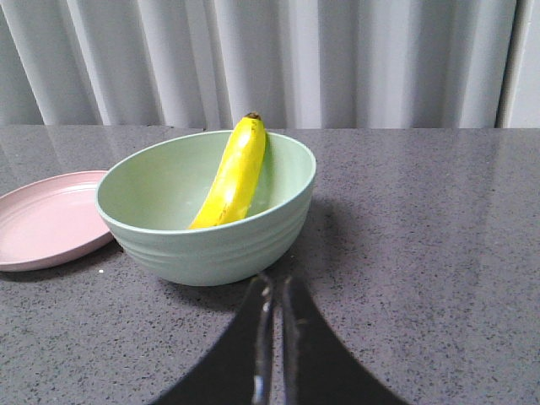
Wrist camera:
the spot at (x=492, y=299) distance to camera (centimetres) = 33.4
the spot at (x=93, y=67) distance to camera (centimetres) = 76.8
the spot at (x=53, y=321) distance to camera (centimetres) = 35.7
the spot at (x=153, y=164) distance to camera (centimetres) = 43.5
the spot at (x=377, y=266) distance to camera (centimetres) = 38.3
the spot at (x=466, y=362) distance to camera (centimetres) = 28.7
depth at the spot at (x=7, y=209) (centimetres) = 51.5
